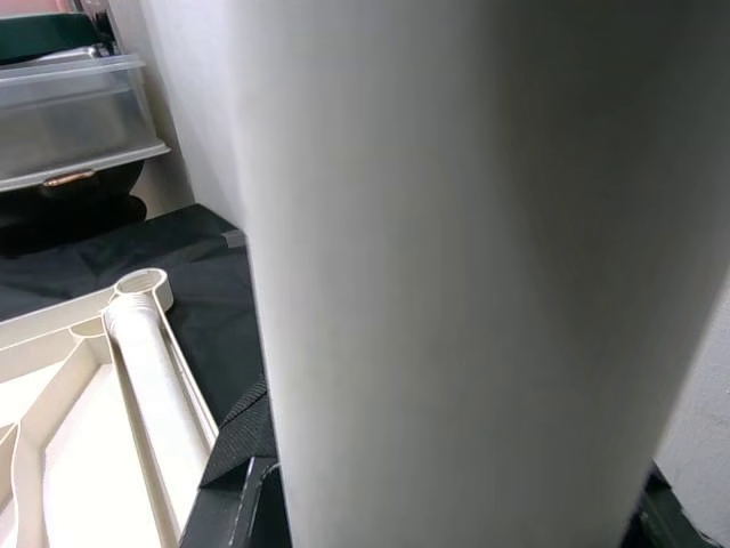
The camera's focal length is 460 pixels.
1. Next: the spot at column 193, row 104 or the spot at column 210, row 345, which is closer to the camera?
spot at column 210, row 345
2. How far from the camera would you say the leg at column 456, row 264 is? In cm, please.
4.3
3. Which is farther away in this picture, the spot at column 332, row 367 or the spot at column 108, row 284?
spot at column 108, row 284
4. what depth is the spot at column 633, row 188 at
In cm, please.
4.1
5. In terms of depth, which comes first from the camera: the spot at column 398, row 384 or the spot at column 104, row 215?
spot at column 398, row 384
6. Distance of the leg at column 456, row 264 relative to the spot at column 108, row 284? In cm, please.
61.9
